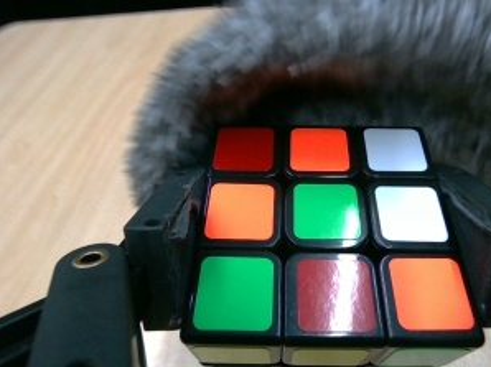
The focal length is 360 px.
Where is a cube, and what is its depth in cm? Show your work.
Position in the image: (332, 239)
Edge pixels: (289, 214), (364, 214)
Apparent size = 364 − 289 = 75 px
True size ≈ 1.9 cm
Distance from the camera = focal length × true size ÷ apparent size = 360 × 1.9 ÷ 75 = 9.1 cm
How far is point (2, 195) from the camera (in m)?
0.286
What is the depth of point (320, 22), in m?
0.096
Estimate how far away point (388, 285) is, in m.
0.078
